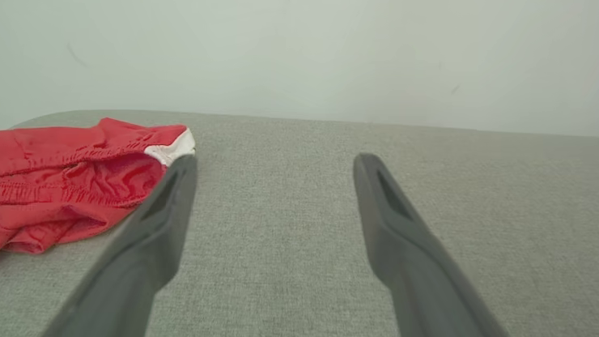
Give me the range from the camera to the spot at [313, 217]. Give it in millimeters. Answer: 292 mm
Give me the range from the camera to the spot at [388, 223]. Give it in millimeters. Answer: 89 mm
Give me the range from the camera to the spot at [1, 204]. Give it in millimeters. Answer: 243 mm
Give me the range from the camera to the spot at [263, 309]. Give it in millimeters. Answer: 225 mm
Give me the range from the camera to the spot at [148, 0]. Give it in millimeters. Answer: 522 mm
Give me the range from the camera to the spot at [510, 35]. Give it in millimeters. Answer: 577 mm
